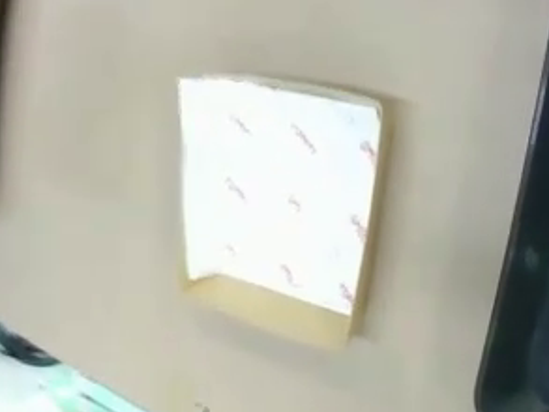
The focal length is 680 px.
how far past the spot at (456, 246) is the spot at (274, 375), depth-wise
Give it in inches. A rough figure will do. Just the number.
3
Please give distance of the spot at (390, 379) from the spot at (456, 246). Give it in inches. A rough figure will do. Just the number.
4
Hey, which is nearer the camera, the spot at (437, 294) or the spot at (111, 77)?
spot at (437, 294)
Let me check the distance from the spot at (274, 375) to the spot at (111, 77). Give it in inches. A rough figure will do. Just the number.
10
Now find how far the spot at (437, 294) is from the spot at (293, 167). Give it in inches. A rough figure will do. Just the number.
5
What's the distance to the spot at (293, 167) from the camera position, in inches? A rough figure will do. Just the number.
16
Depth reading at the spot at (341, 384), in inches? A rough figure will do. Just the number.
16
